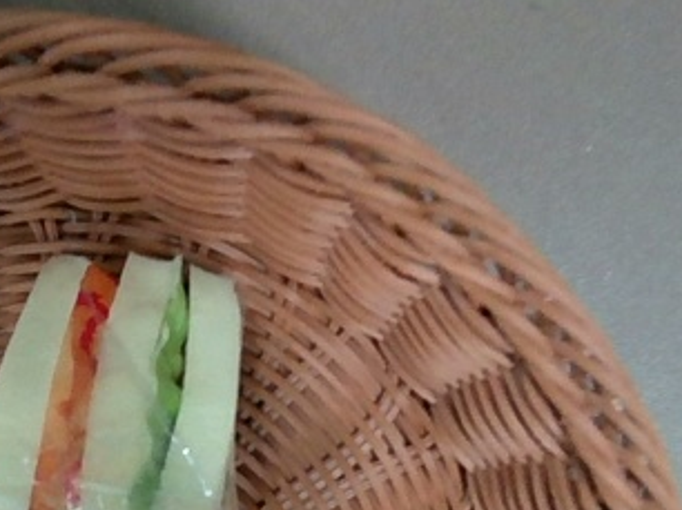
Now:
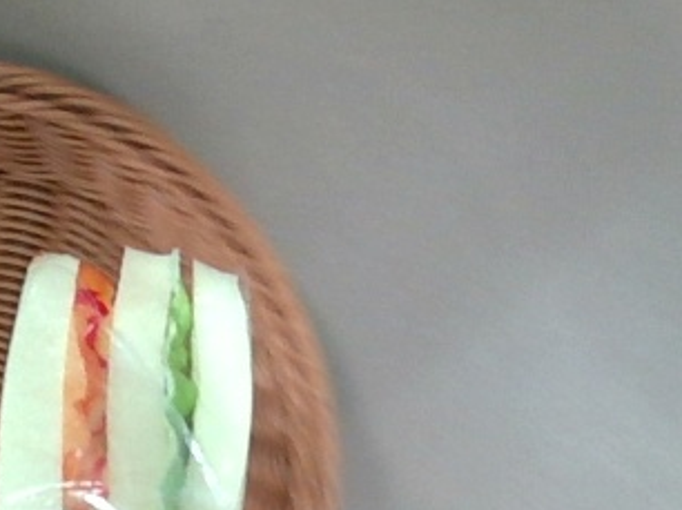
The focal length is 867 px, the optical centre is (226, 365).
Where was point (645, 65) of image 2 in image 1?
out of view
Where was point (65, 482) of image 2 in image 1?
moved
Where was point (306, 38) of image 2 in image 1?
[680, 58]
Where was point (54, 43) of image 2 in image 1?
[254, 12]
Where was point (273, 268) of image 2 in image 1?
[659, 474]
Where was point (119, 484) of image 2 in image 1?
moved
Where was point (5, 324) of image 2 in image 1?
hidden
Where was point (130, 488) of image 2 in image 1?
moved
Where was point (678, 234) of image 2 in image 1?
out of view
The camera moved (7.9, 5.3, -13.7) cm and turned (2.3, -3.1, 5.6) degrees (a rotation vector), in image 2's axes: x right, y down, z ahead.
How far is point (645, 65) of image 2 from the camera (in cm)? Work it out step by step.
Same point in image 1: out of view, so can't triangulate
Estimated depth ≈ 32.4 cm
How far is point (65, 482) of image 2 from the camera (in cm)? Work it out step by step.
Same point in image 1: it moved, so can't triangulate
Estimated depth ≈ 14.4 cm
